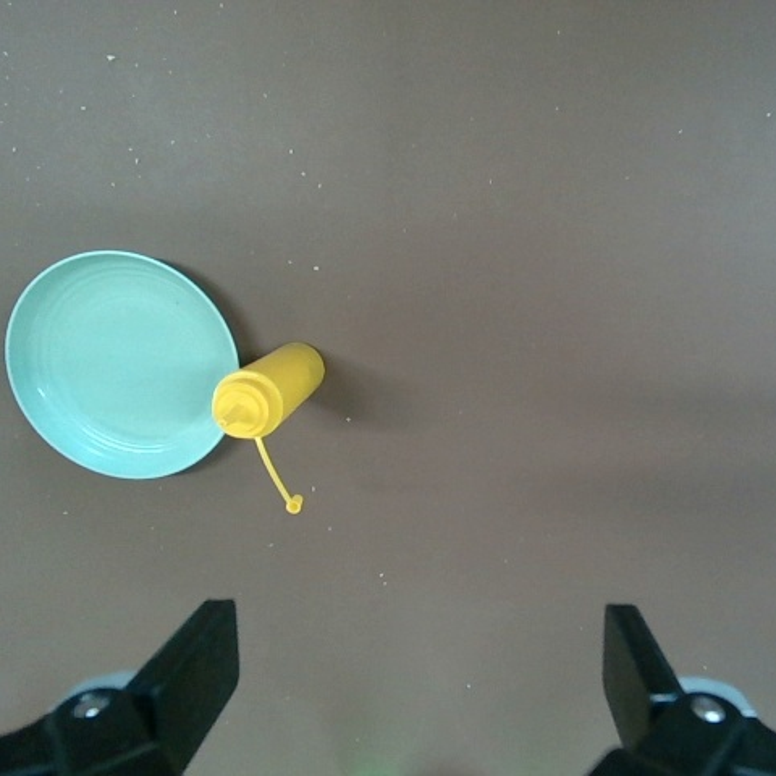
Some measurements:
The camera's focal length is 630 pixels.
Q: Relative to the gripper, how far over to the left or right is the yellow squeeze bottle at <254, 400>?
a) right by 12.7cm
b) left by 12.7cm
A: b)
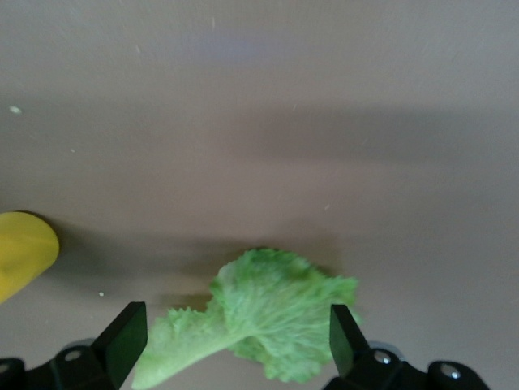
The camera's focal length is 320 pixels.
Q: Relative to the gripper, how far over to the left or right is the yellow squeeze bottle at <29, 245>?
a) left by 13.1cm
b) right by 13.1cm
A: a)
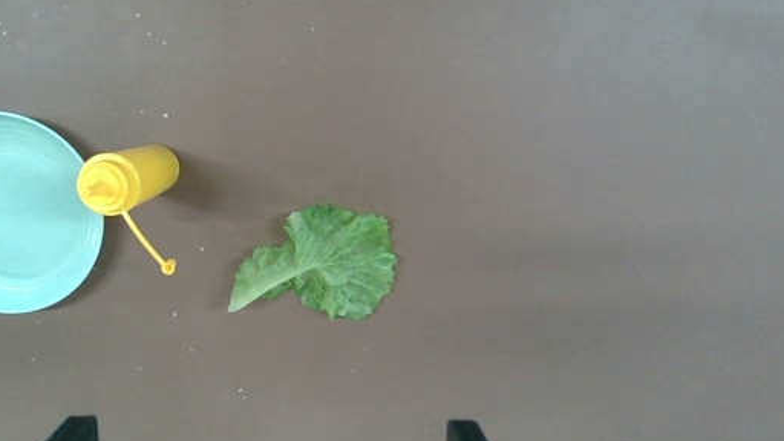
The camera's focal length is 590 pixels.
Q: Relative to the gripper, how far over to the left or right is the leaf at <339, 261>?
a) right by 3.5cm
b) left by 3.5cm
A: a)
